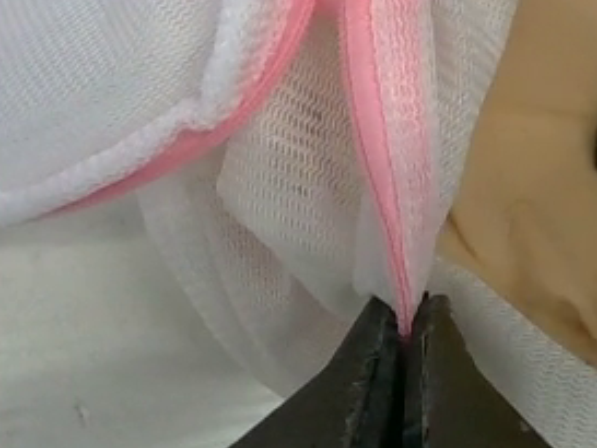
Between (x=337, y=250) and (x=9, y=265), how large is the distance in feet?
0.287

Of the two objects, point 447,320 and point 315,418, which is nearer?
point 315,418

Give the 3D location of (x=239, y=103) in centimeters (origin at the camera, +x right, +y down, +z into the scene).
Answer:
(-0.9, -1.8, 13.2)

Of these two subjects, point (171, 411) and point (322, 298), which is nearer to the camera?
point (322, 298)

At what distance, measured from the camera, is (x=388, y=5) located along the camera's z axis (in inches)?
4.94

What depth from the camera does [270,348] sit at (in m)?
0.176

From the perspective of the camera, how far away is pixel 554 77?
0.150 meters

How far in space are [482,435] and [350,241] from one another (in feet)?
0.199

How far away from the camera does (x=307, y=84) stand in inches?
5.43

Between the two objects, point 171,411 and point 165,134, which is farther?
point 171,411

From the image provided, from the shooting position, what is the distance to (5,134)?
0.150 meters

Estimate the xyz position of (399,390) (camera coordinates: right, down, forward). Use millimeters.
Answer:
(13, 21, 106)

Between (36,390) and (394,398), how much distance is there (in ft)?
0.396

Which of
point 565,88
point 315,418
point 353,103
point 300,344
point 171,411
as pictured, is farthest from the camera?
point 171,411

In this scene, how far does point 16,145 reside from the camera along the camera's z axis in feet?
0.488

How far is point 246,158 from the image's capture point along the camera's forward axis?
0.473 feet

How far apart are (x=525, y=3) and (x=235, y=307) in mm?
82

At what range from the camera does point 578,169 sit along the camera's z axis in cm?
15.5

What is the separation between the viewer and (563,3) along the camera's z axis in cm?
14.5

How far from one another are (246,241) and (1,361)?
0.223ft

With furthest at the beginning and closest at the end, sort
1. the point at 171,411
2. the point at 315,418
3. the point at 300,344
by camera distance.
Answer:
the point at 171,411 → the point at 300,344 → the point at 315,418

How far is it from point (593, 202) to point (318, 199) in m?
0.054

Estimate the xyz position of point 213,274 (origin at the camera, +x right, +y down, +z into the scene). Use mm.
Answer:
(-16, 10, 177)
